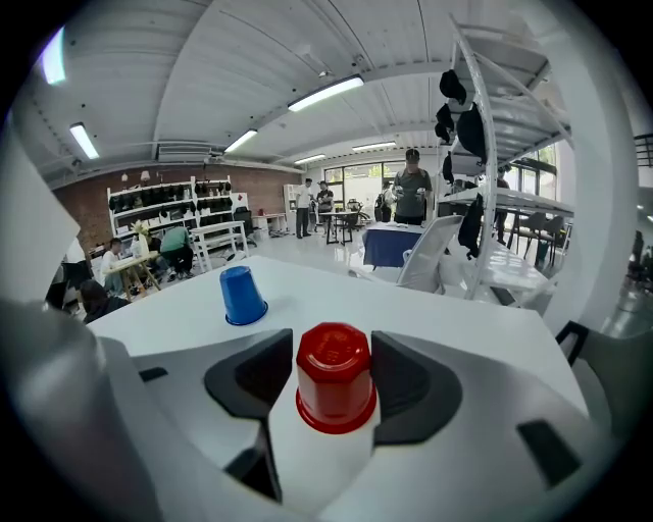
Tell me the distance from the viewpoint to the spot at pixel (207, 297). 0.27 m.
distance from the spot at pixel (250, 218) to the spot at pixel (292, 217)? Around 1.79 m, point to point.
What depth would a depth sensor at the camera report for the spot at pixel (250, 218)? Its depth is about 3.97 m.
distance camera the spot at pixel (244, 215) About 3.85 m.
What distance is the spot at pixel (468, 285) from the camera at? Depth: 0.56 m.
how far is it the spot at pixel (468, 285) to the spot at pixel (207, 297) Just about 0.94 m.
